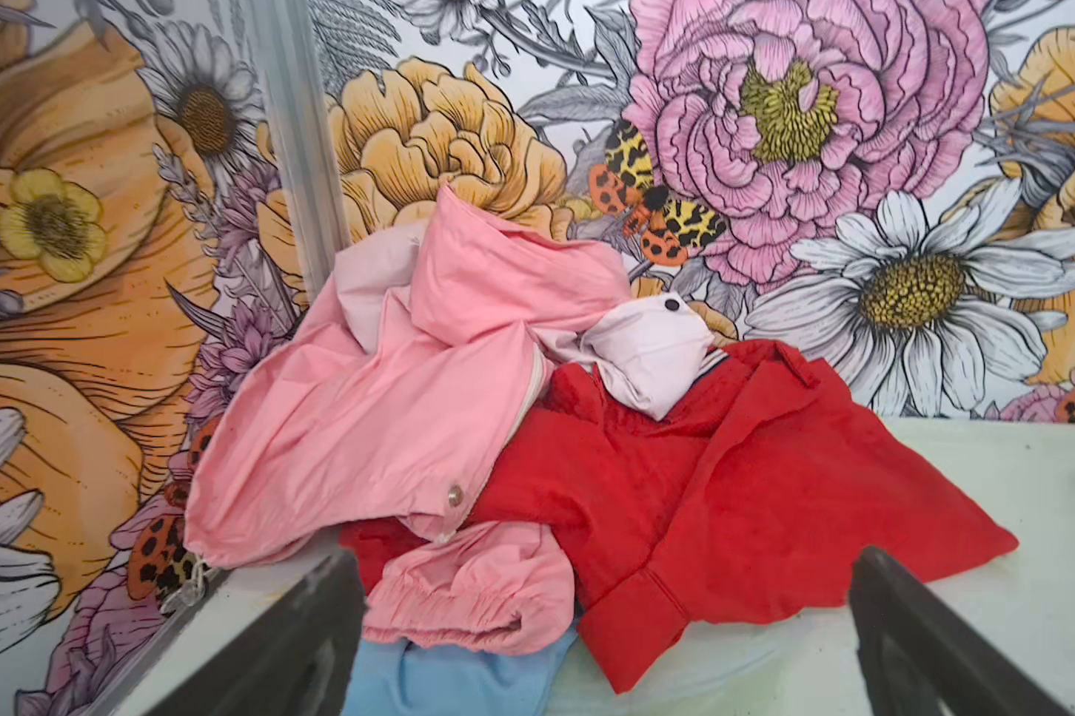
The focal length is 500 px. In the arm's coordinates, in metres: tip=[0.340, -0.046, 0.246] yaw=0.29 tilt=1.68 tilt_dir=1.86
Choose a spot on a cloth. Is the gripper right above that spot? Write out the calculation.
Cloth: at (454, 691)
Going straight down, the gripper lands: below the image
Error right in the image ~ -0.078 m
Error up in the image ~ 0.107 m
Image right, in the arm's axes = (cos(yaw), sin(yaw)) = (cos(0.29), sin(0.29)) = (0.958, 0.286)
Image up, in the arm's axes = (-sin(yaw), cos(yaw)) = (-0.286, 0.958)
Move = error right * image right + error up * image up = -0.078 * (0.958, 0.286) + 0.107 * (-0.286, 0.958) = (-0.105, 0.080) m
New position = tip + move = (0.340, -0.046) + (-0.105, 0.080) = (0.235, 0.034) m
Distance to move = sqrt((-0.105)**2 + 0.080**2) = 0.132 m
Lined up (within 0.02 m)? 0.132 >= 0.02, so no
